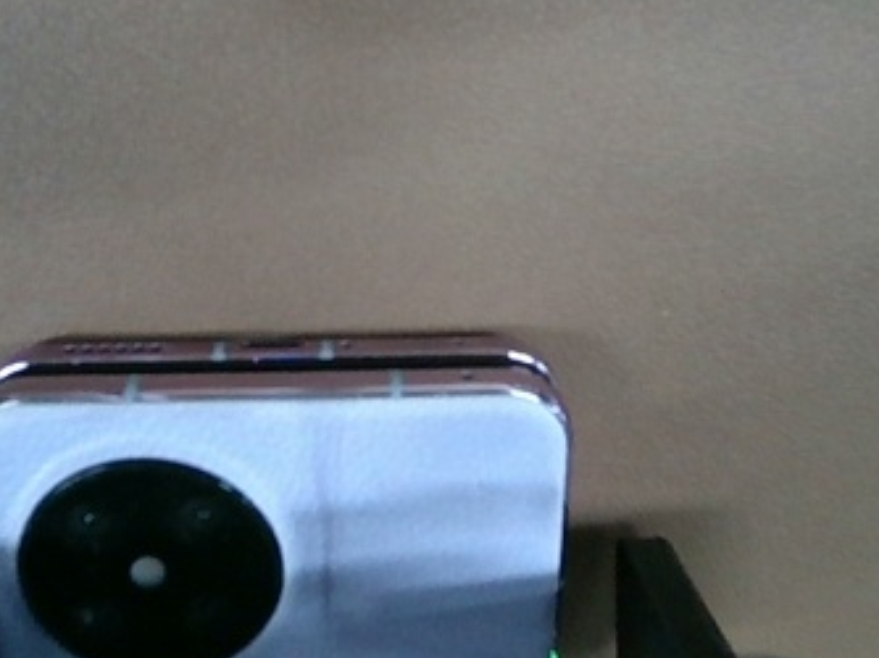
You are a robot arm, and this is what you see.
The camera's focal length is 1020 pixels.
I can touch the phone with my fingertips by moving 3 mm left, 21 mm up and 40 mm back.
